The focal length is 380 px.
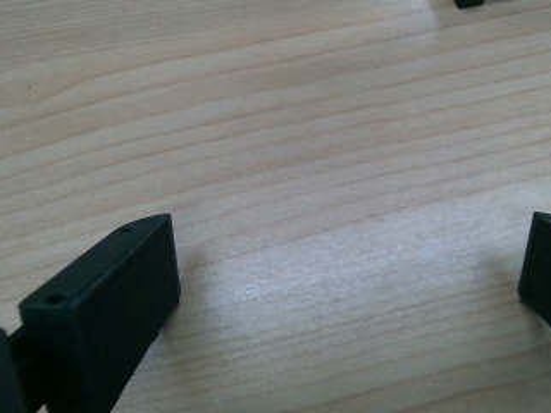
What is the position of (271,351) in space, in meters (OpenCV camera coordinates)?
(-0.001, 0.029, 0.074)

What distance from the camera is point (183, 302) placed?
79mm

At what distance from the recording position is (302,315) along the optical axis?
7.6cm

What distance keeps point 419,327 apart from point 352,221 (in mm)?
26

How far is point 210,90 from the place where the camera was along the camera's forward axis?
10.2 centimetres

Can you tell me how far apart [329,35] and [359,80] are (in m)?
0.018

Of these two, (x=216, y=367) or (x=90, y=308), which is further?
(x=216, y=367)

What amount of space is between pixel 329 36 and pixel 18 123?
3.41 inches

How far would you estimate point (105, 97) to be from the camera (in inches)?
4.08

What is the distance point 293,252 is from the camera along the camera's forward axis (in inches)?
3.22

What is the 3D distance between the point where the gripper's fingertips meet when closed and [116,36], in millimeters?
87

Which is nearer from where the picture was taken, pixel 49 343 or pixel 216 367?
pixel 49 343

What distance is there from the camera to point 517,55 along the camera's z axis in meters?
0.099

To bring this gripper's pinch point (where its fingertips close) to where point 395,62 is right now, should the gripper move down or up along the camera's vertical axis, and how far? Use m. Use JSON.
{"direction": "up", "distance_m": 0.048}

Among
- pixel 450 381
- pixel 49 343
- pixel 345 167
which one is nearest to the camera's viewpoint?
pixel 49 343

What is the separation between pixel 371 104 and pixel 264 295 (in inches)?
2.20

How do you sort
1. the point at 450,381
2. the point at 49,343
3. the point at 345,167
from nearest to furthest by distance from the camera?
the point at 49,343 → the point at 450,381 → the point at 345,167

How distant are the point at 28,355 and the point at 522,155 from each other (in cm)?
10.3

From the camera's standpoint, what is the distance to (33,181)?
3.72 inches

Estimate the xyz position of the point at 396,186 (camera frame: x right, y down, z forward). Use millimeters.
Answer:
(29, -5, 86)

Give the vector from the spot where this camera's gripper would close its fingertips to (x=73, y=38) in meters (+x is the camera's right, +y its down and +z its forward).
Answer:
(-0.078, -0.056, 0.001)

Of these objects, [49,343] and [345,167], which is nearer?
[49,343]

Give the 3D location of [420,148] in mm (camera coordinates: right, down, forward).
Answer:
(36, -14, 90)

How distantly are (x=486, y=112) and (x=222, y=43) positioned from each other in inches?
2.95

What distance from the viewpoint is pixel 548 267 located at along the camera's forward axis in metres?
0.060

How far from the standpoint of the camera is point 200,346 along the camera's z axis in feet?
0.247

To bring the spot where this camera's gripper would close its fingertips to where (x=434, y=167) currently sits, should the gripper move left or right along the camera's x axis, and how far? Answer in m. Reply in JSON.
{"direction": "right", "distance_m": 0.019}
